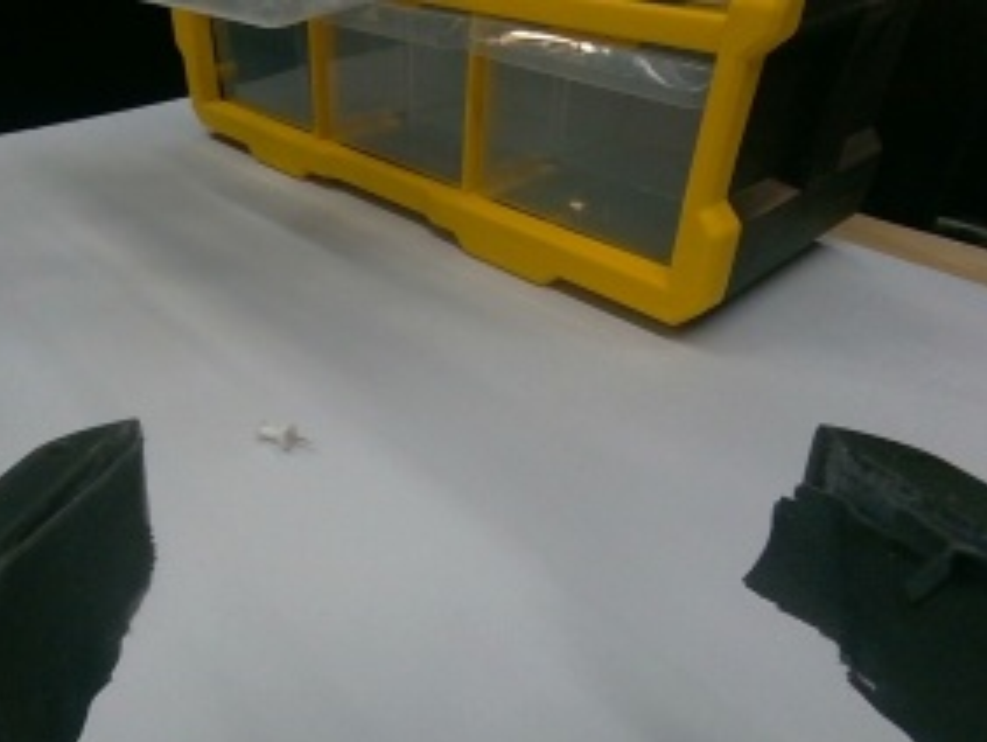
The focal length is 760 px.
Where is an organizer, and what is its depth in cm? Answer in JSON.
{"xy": [631, 145], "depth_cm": 30.1}
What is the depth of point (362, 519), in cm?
23.6
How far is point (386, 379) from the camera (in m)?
0.296
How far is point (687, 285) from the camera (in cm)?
29.4
